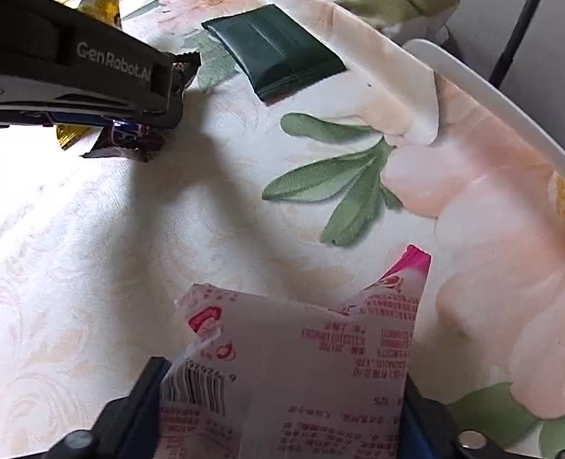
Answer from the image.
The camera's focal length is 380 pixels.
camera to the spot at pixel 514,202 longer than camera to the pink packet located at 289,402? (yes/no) Yes
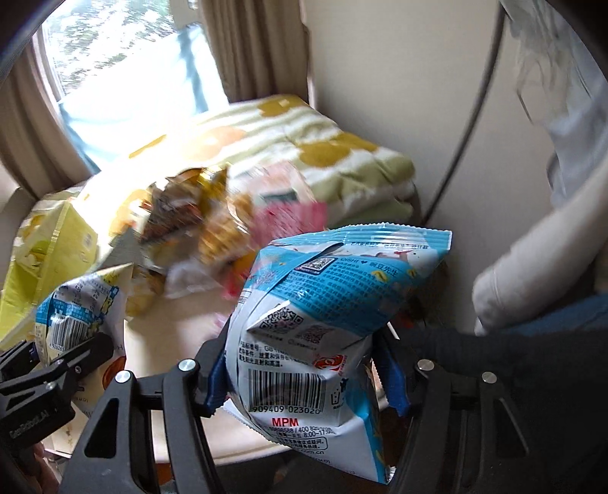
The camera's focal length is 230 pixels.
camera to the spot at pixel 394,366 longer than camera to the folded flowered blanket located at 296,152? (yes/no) No
